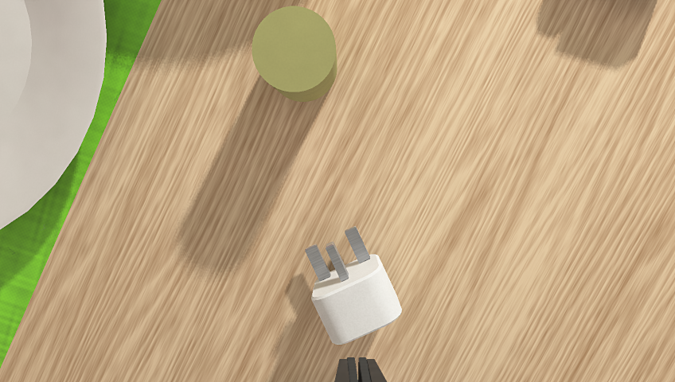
Which is nearer to the camera, would you say: the point at (551,321) or the charger near (353,292)? Format: JSON
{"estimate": "charger near (353,292)"}
From this vantage point, how far off is the cylinder near (295,53), in cm? Format: JSON
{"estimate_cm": 21.1}
how far away is the point at (132,298) from the camera in this shot
Measure in cm. Format: JSON
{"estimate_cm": 27.1}
camera to the point at (57,41) distance pls
Measure in cm. Format: JSON
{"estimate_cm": 24.9}
